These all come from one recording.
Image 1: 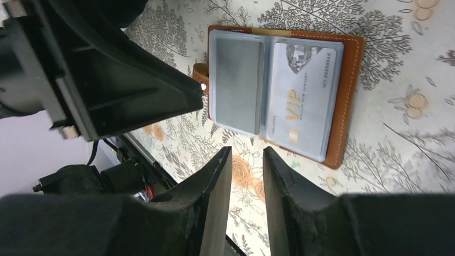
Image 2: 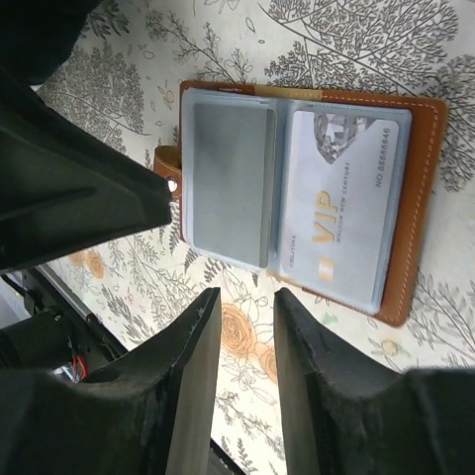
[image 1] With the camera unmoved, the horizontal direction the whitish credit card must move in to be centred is left.
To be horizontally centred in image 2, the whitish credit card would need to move left.
